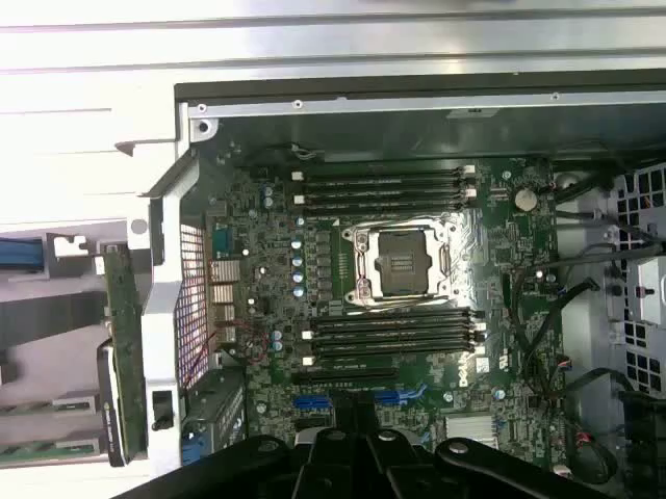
<question>Quick one: depth of pixel column 100, row 136, in mm?</question>
<answer>Approximately 380 mm</answer>
<question>how far is pixel column 329, row 442 from pixel column 456, row 246 in real life
I need it in mm.</question>
<answer>Approximately 287 mm</answer>
<question>Pixel column 610, row 245 and pixel column 258, row 134: distance, in mm?</question>
<answer>Approximately 330 mm</answer>
<question>Guess how far pixel column 456, row 246 is from the lens. I need it in mm.</question>
<answer>Approximately 364 mm</answer>
